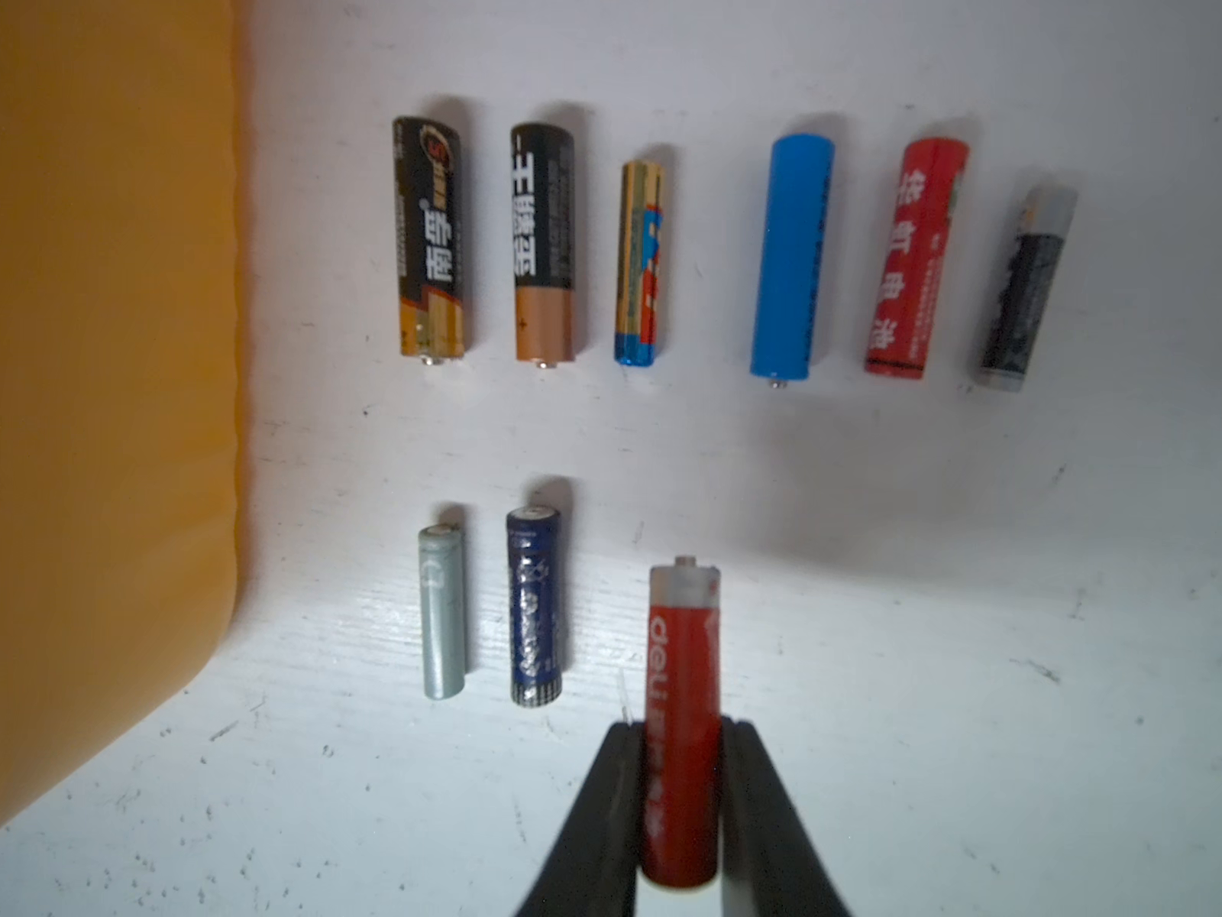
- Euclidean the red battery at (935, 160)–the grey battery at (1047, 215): 29 mm
